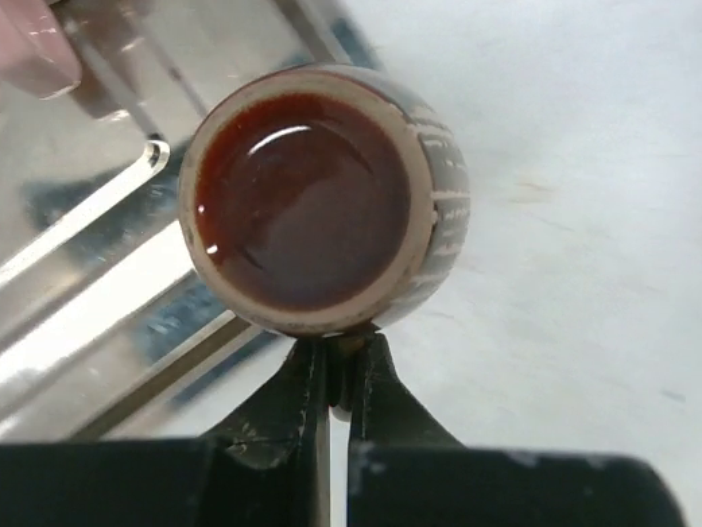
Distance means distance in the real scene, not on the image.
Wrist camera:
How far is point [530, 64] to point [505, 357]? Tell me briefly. My estimate is 12.4 cm.
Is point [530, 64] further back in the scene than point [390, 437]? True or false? true
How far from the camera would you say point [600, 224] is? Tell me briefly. About 22.6 cm from the camera.
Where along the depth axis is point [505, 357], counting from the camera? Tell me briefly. I'd say 23.3 cm.
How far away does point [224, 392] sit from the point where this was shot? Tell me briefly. 22.5 cm.
